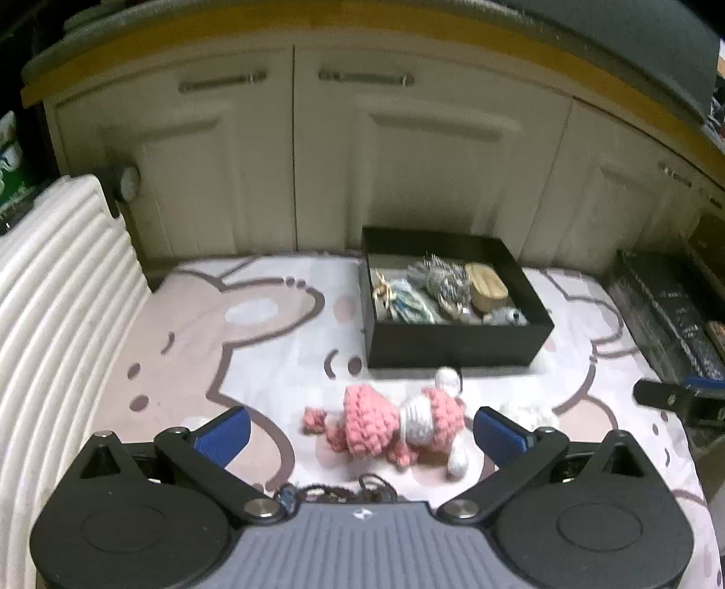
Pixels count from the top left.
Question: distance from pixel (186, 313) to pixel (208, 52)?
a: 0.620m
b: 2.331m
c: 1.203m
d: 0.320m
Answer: d: 0.320m

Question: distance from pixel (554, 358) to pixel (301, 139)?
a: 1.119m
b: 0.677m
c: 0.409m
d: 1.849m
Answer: c: 0.409m

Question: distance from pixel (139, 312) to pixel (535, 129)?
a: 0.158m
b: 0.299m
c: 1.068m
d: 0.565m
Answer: d: 0.565m

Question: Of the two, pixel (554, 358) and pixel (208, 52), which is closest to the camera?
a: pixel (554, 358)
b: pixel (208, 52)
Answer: b: pixel (208, 52)

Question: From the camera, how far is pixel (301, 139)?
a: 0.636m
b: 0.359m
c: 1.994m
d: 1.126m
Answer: b: 0.359m

